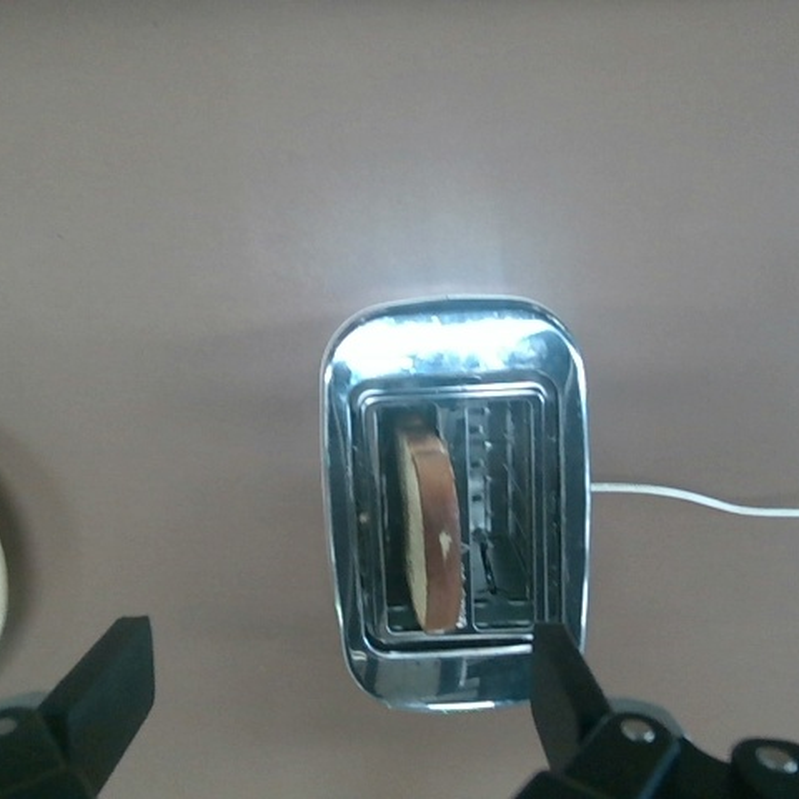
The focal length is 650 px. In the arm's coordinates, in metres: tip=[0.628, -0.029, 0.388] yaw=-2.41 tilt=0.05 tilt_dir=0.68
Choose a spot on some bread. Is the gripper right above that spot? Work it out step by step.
Bread: at (426, 475)
Where the gripper would land: (388, 460)
Offset right in the picture: about 0.021 m
Offset up in the picture: about 0.003 m
Picture right, in the arm's axes = (cos(yaw), sin(yaw)) = (cos(-2.41), sin(-2.41)) = (-0.744, -0.668)
Picture up, in the arm's axes = (-sin(yaw), cos(yaw)) = (0.668, -0.744)
Move = offset right * picture right + offset up * picture up = 0.021 * (-0.744, -0.668) + 0.003 * (0.668, -0.744) = (-0.014, -0.016) m
Target = tip + move = (0.628, -0.029) + (-0.014, -0.016) = (0.614, -0.045) m
Distance to move = sqrt((-0.014)^2 + (-0.016)^2) = 0.021 m
Lined up (within 0.02 m)? 0.021 >= 0.02, so no
